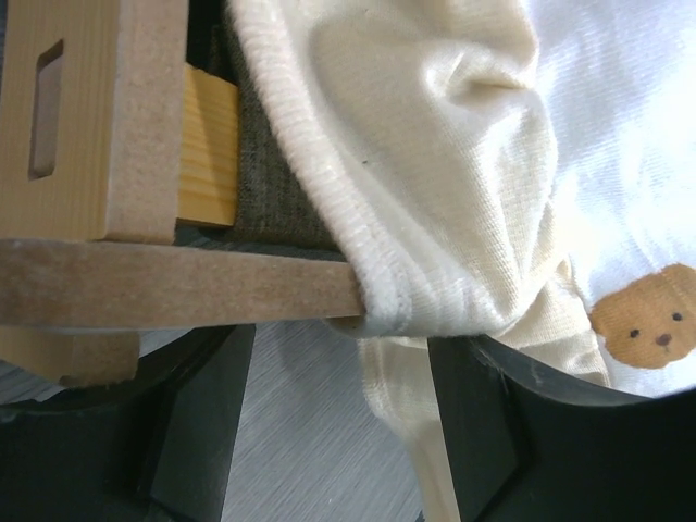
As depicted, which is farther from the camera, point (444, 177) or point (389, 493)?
point (389, 493)

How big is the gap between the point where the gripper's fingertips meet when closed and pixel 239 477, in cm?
10.8

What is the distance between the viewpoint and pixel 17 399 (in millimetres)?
128

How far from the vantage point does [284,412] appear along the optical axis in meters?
0.22

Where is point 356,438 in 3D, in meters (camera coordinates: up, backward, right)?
(-0.114, -0.277, 0.005)

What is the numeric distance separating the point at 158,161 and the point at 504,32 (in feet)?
0.36

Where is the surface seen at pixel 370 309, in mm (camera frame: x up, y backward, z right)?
(-10, -90, 4)

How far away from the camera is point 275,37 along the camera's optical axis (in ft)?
0.30

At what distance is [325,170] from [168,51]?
3.7cm

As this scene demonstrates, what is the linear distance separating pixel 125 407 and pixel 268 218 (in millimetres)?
52

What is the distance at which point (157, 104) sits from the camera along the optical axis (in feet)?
0.21

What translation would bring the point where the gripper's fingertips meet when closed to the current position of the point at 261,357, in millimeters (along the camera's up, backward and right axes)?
(-28, -60, -40)

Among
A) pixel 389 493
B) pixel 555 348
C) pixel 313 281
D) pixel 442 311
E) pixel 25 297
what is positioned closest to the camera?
pixel 25 297

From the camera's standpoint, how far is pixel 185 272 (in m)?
0.06

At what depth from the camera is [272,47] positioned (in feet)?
0.30

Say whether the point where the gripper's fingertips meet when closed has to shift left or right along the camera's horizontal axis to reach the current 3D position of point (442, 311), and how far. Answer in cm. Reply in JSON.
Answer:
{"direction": "right", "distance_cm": 2.6}

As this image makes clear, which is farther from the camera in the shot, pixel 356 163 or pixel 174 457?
pixel 356 163

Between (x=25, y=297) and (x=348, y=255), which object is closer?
(x=25, y=297)

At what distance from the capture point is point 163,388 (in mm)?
78

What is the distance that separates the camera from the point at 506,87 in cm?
12.8

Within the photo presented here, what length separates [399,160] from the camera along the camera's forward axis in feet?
0.36

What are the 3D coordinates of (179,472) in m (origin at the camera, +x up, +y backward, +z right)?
(-0.042, -0.084, -0.034)

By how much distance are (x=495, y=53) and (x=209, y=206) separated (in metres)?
0.09

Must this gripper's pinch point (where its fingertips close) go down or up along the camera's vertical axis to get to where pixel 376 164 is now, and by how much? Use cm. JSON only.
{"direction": "up", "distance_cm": 4.4}

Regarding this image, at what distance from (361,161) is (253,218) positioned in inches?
1.23

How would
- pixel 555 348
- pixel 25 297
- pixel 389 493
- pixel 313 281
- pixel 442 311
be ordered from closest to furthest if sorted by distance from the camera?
pixel 25 297 < pixel 313 281 < pixel 442 311 < pixel 555 348 < pixel 389 493

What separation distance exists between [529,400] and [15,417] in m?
0.07
